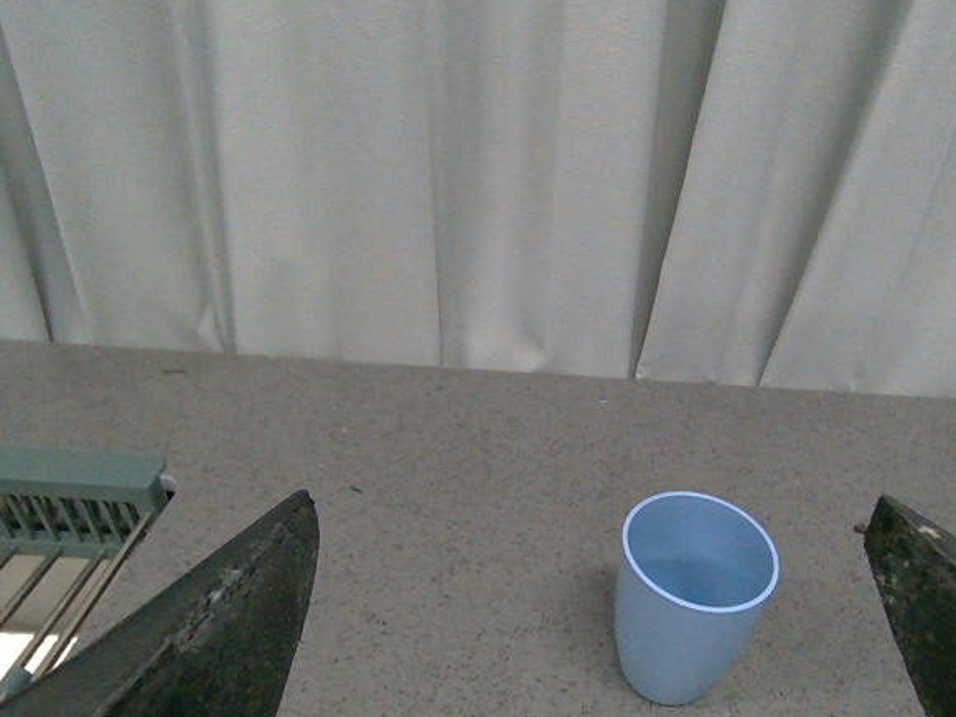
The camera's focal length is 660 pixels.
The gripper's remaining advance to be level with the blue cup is 201 mm.
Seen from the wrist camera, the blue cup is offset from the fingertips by 92 mm right.
